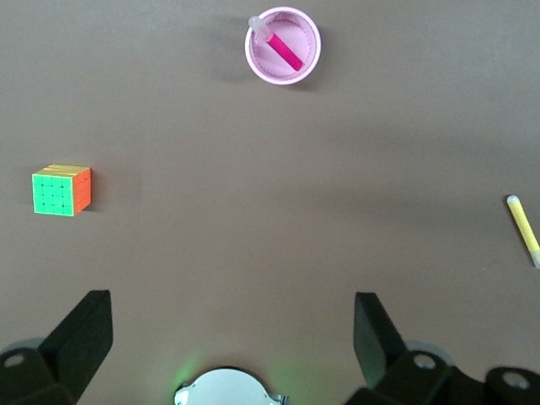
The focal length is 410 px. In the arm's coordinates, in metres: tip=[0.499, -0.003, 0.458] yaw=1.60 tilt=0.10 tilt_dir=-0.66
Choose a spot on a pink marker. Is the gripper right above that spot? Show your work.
Pink marker: pixel (259, 26)
Going straight down, the gripper lands at: (272, 150)
Gap right in the picture ≈ -0.009 m
Gap up in the picture ≈ 0.161 m
Picture right, in the arm's axes = (cos(yaw), sin(yaw)) = (cos(1.60), sin(1.60)) = (-0.029, 1.000)
Picture up, in the arm's axes = (-sin(yaw), cos(yaw)) = (-1.000, -0.029)
Move = gap right · picture right + gap up · picture up = -0.009 · (-0.029, 1.000) + 0.161 · (-1.000, -0.029) = (-0.161, -0.014) m
Goal = tip + move = (0.499, -0.003) + (-0.161, -0.014) = (0.338, -0.017) m
Length of the move = √((-0.161)² + (-0.014)²) = 0.162 m
Lined up (within 0.02 m)? 0.162 ≥ 0.02, so no
